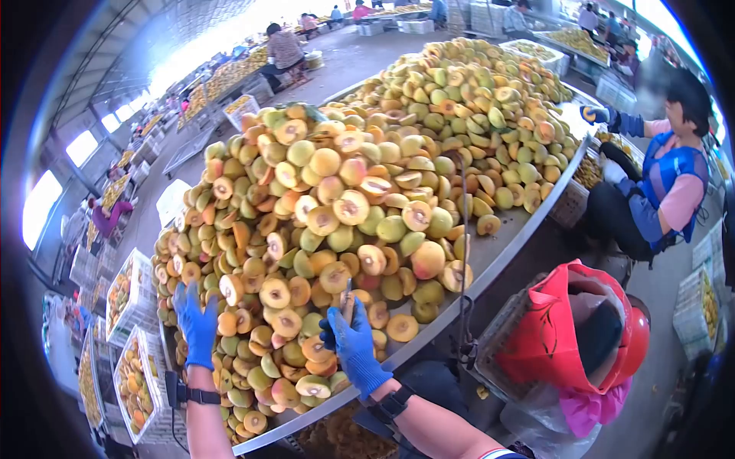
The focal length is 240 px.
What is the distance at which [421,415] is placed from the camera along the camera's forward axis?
261 millimetres

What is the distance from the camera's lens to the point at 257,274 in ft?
1.573

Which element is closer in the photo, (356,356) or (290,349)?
(356,356)

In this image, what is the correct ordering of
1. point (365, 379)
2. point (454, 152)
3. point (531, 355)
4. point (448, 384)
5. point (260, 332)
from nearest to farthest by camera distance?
point (365, 379) → point (448, 384) → point (531, 355) → point (260, 332) → point (454, 152)

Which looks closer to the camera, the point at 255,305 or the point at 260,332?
the point at 260,332

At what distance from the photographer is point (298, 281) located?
0.465 meters

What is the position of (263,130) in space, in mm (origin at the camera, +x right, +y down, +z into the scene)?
(-303, -260, 496)

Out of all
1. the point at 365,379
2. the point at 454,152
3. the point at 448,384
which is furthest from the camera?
the point at 454,152

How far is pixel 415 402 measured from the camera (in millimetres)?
283

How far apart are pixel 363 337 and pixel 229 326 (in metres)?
0.360

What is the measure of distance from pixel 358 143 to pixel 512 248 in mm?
409

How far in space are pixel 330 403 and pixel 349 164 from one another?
1.558ft

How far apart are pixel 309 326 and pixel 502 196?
1.858 feet

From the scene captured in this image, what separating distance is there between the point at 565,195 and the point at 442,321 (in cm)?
88.7

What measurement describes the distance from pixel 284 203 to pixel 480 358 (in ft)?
2.061

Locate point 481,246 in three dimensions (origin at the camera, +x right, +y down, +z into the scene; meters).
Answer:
(0.241, 0.034, 0.550)

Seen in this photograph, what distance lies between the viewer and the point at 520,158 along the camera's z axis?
0.599m

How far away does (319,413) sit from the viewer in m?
0.354

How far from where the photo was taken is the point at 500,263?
460 mm

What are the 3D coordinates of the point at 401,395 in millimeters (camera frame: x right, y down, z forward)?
(25, 240, 288)

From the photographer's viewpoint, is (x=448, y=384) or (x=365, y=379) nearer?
(x=365, y=379)

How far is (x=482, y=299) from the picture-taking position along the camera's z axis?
828mm

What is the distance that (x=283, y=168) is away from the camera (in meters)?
0.463
